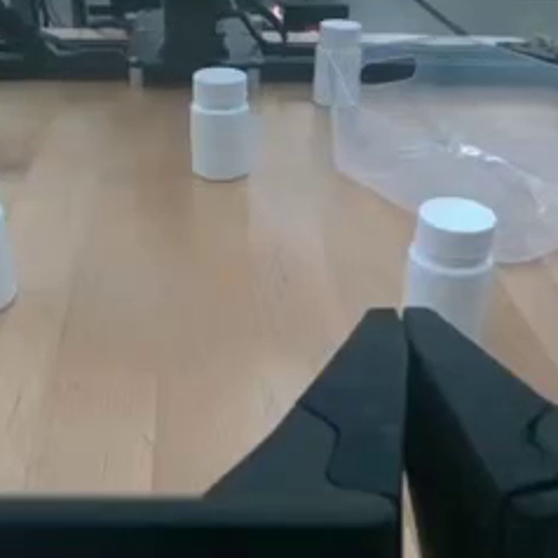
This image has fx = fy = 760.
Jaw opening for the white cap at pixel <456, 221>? 3.3 cm
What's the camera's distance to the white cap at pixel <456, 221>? 34.0 cm
